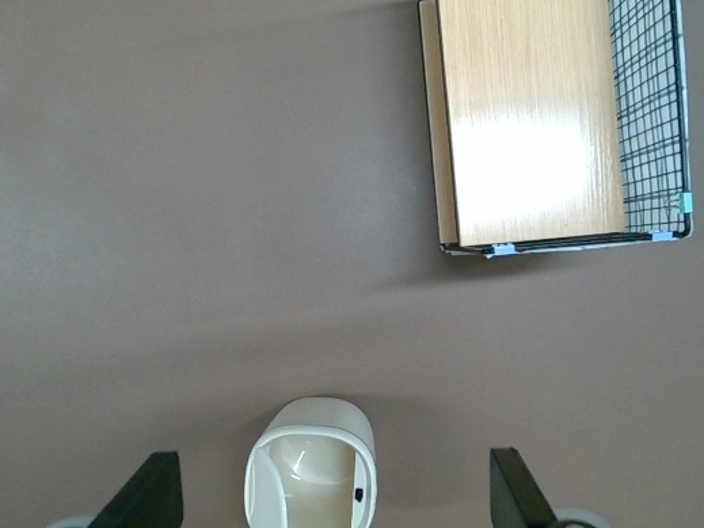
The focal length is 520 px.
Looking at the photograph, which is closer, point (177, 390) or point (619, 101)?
point (619, 101)

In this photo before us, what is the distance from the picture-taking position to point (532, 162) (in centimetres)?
48.6

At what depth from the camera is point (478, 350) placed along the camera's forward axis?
0.648 metres

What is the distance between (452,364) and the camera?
0.650 m

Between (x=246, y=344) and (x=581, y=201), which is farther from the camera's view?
(x=246, y=344)

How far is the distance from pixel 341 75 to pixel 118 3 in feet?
0.947

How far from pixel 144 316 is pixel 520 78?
51.6 centimetres

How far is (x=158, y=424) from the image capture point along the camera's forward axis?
669 millimetres

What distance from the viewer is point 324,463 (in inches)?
24.71

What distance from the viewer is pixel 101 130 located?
659mm

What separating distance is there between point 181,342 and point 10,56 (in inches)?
16.28

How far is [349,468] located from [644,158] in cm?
46.4

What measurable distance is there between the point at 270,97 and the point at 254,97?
20 mm

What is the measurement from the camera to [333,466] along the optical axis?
2.062 ft

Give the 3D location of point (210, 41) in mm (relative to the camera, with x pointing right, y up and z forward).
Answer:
(-173, 274, 649)

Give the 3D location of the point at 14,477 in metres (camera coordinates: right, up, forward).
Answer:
(-0.432, -0.273, 0.680)

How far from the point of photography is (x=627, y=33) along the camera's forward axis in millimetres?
452

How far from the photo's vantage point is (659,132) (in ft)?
1.348

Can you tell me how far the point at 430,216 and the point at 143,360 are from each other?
40.3 cm

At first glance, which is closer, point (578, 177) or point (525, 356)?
point (578, 177)

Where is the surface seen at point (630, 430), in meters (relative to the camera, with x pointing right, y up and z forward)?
(0.352, -0.211, 0.642)
